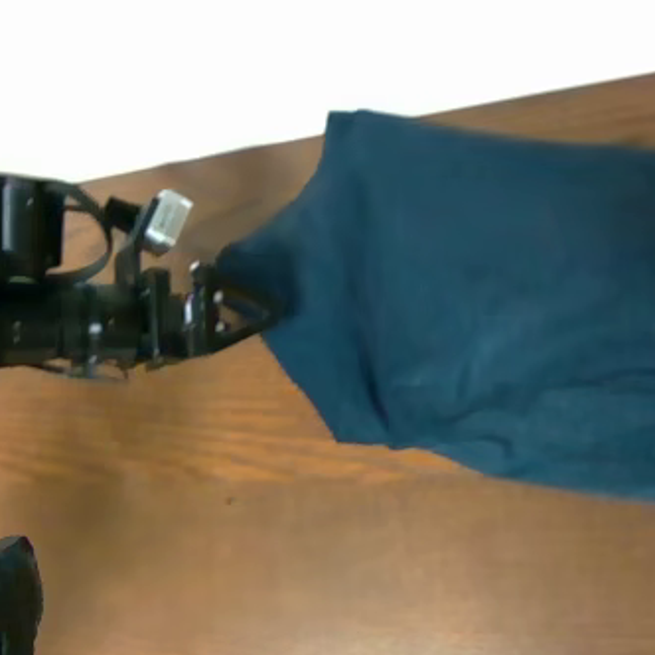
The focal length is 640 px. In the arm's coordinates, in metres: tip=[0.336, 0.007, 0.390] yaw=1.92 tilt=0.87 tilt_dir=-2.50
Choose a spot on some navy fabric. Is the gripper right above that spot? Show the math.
Navy fabric: pixel (490, 267)
Going straight down, the gripper lands at: (539, 611)
Offset right in the image ≈ -0.012 m
Offset up in the image ≈ 0.258 m
Image right, in the arm's axes = (cos(yaw), sin(yaw)) = (cos(1.92), sin(1.92)) = (-0.342, 0.940)
Image up, in the arm's axes = (-sin(yaw), cos(yaw)) = (-0.940, -0.342)
Move = offset right · image right + offset up · image up = -0.012 · (-0.342, 0.940) + 0.258 · (-0.940, -0.342) = (-0.238, -0.100) m
New position = tip + move = (0.336, 0.007) + (-0.238, -0.100) = (0.098, -0.093) m
Distance to move = √((-0.238)² + (-0.100)²) = 0.258 m
Lined up (within 0.02 m)? 0.258 ≥ 0.02, so no
